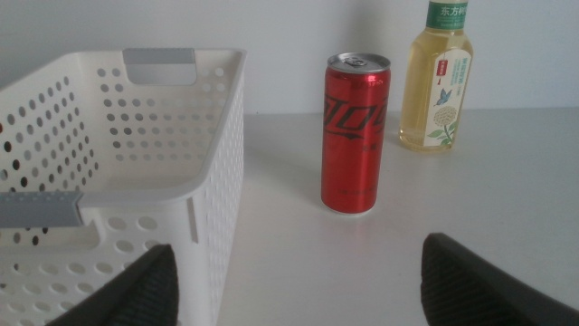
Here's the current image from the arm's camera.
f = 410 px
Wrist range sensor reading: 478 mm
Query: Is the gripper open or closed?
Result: The gripper is open.
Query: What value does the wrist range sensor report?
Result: The wrist range sensor reports 478 mm.
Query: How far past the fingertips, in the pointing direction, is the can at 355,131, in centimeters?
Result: Around 23.5 centimeters.
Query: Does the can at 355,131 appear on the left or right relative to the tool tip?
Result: Right.
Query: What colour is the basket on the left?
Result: The basket is white with grey handles.
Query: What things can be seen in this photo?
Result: A basket, a can, a bottle and gripper fingers.
